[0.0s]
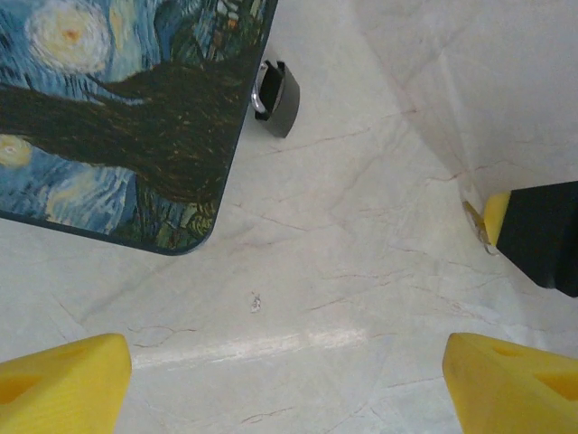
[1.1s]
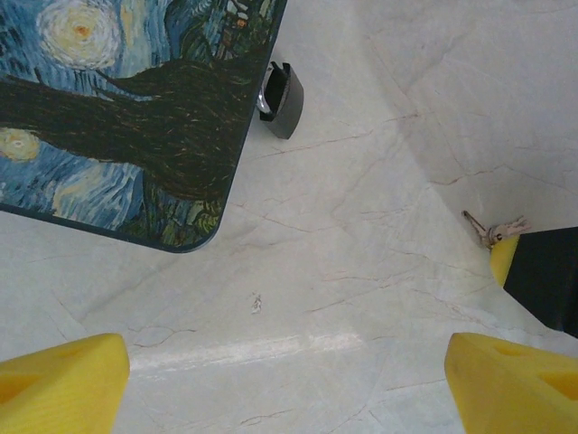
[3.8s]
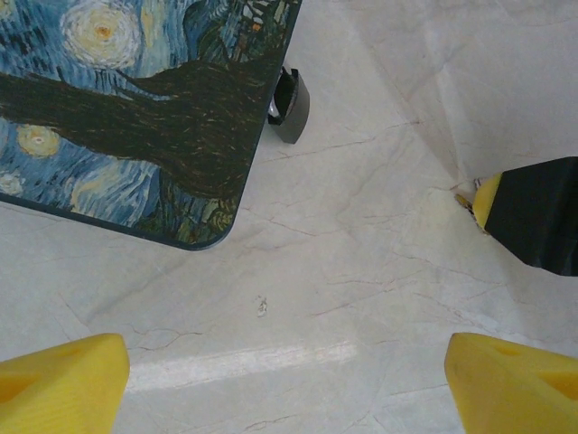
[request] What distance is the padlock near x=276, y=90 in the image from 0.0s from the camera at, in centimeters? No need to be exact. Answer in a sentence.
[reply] The padlock near x=276, y=90 in the image from 0.0s appears at a camera distance of 18 centimetres.
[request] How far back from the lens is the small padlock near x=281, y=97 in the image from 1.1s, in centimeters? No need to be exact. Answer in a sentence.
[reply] The distance from the camera to the small padlock near x=281, y=97 in the image from 1.1s is 18 centimetres.
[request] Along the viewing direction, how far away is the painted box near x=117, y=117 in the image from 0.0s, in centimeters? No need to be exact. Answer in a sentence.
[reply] The camera is separated from the painted box near x=117, y=117 in the image from 0.0s by 12 centimetres.
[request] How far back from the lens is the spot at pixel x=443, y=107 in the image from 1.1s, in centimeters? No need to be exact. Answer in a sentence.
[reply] From the lens, the spot at pixel x=443, y=107 in the image from 1.1s is about 24 centimetres away.
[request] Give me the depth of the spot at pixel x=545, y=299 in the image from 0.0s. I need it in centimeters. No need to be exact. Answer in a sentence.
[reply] The spot at pixel x=545, y=299 in the image from 0.0s lies at roughly 28 centimetres from the camera.
